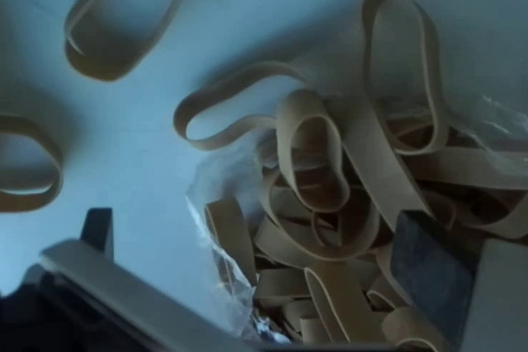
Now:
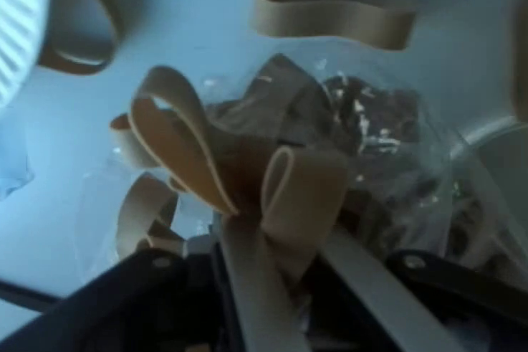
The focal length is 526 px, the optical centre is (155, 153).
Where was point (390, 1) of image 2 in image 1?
[310, 75]
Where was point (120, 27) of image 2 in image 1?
[59, 155]
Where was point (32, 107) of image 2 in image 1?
out of view
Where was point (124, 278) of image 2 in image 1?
on the gripper
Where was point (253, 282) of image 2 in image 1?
on the gripper
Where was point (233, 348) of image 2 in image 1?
on the gripper
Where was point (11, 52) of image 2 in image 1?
out of view
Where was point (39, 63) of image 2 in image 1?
out of view
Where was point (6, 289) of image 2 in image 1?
out of view
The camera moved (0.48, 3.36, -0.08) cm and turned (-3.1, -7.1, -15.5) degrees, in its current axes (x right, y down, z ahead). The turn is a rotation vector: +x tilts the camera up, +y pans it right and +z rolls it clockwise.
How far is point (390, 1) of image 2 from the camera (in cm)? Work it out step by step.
In image 1: (310, 75)
Lens distortion: small
Without the rotation = (310, 75) rotated by (3.1, 7.1, 15.5) degrees = (405, 98)
Parallax in y = 98 - 1 = 97 px
Pixels from centre = 98 - 153 = -55 px
Depth = (focal length * move down - pixels from centre * move ahead) / parallax = (526 * 3.36 - (-55) * (-0.08)) / 97 = (1767.36 - 4.4) / 97 = 1762.96 / 97 = 18.2 cm
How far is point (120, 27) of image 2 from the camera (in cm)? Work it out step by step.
In image 1: (59, 155)
Lens distortion: small
Without the rotation = (59, 155) rotated by (3.1, 7.1, 15.5) degrees = (131, 110)
Parallax in y = 110 - 27 = 83 px
Pixels from centre = 110 - 153 = -43 px
Depth = (focal length * move down - pixels from centre * move ahead) / parallax = (526 * 3.36 - (-43) * (-0.08)) / 83 = (1767.36 - 3.44) / 83 = 1763.92 / 83 = 21.3 cm
